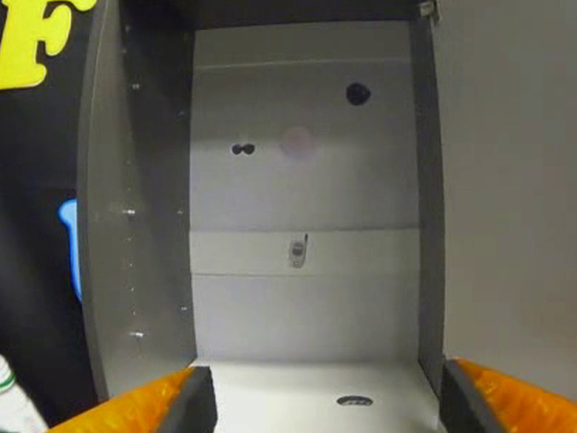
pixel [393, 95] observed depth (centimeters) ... 66
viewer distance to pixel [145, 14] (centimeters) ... 48
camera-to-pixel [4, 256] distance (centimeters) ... 74
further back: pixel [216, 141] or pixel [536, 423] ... pixel [216, 141]
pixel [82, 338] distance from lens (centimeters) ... 79
